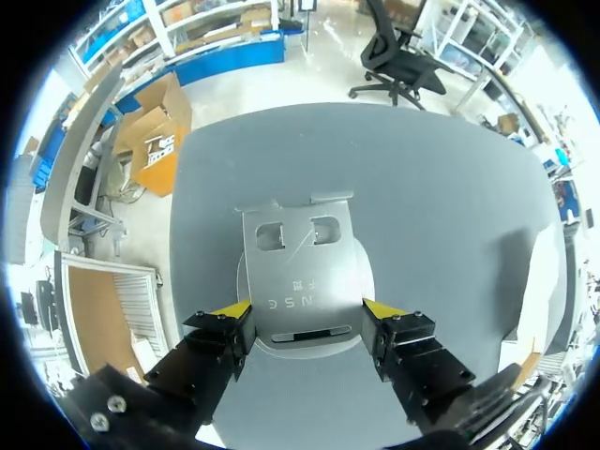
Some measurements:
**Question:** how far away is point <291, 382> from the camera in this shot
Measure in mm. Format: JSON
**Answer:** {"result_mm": 173}

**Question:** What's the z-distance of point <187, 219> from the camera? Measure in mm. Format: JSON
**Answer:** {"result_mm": 210}

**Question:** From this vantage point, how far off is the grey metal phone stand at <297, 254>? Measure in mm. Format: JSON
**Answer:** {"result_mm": 107}

